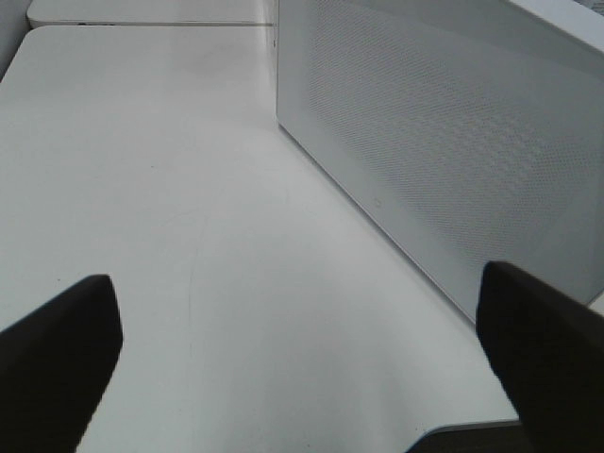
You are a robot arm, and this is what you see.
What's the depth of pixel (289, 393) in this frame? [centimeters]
35 centimeters

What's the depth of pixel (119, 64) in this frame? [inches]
24 inches

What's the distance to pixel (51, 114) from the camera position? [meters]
0.54 meters

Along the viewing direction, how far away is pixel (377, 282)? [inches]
16 inches

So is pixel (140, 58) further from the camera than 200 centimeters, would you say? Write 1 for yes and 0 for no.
0

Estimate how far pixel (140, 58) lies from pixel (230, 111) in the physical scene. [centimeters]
17 centimeters

